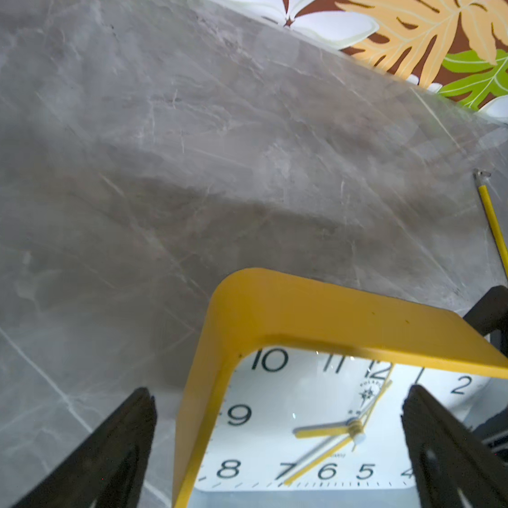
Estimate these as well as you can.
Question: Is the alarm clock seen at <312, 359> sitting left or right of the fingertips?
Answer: right

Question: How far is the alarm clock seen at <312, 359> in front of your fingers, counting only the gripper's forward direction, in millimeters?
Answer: 15

